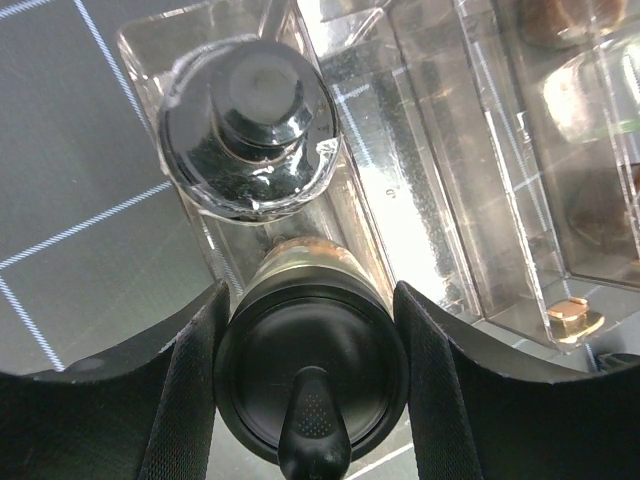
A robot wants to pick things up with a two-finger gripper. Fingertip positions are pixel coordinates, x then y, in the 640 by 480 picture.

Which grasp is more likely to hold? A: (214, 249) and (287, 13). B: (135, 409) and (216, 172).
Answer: A

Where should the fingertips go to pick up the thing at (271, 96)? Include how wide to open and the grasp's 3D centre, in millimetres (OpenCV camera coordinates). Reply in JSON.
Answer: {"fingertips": [[152, 79], [337, 187]], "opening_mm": 61, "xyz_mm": [-21, -31, 116]}

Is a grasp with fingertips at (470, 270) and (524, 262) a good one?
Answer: Yes

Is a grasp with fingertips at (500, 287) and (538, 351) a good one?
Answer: No

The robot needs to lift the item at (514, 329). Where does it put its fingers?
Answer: [[479, 337], [551, 283]]

